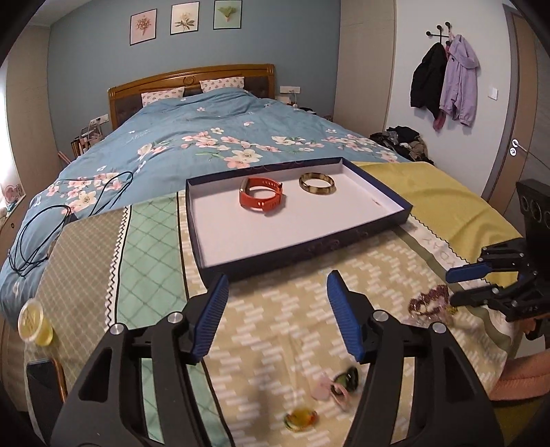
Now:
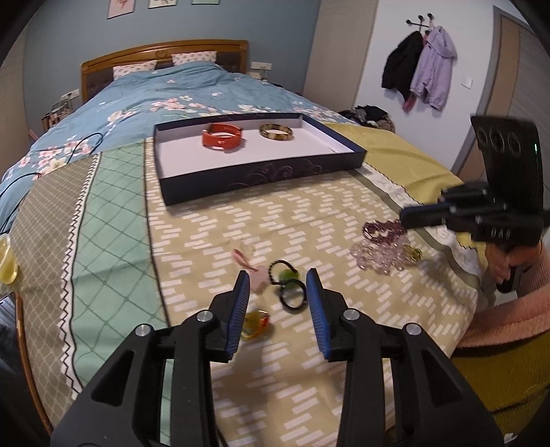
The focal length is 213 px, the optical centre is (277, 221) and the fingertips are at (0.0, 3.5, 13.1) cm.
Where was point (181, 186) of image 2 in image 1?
[223, 273]
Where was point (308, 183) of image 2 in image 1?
[355, 253]
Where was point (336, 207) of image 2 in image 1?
[383, 283]
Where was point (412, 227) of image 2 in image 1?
[459, 305]
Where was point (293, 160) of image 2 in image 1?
[342, 233]
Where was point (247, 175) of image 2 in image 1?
[293, 255]
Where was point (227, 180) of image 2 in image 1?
[272, 261]
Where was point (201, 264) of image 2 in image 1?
[250, 361]
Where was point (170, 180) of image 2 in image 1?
[213, 268]
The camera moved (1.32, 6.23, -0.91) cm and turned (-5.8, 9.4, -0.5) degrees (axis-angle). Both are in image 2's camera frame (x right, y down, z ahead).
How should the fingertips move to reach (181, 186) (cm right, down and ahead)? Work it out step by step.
In image 1: (223, 273)
Lens distortion: too large to triangulate
Depth ~ 19.0 cm
Right of the camera ~ -9.4 cm
Down from the camera ~ -3.4 cm
Offset = (right, down, depth) - fingertips = (-9.4, -3.4, 19.0) - (0.0, 3.5, 13.1) = (-9.4, -6.9, 5.9) cm
Between the fingers? no
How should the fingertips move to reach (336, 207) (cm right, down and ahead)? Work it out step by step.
In image 1: (383, 283)
Lens distortion: too large to triangulate
Depth ~ 23.6 cm
Right of the camera ~ 6.8 cm
Down from the camera ~ -1.6 cm
Offset = (right, down, depth) - fingertips = (6.8, -1.6, 23.6) - (0.0, 3.5, 13.1) = (6.8, -5.1, 10.5) cm
Between the fingers? no
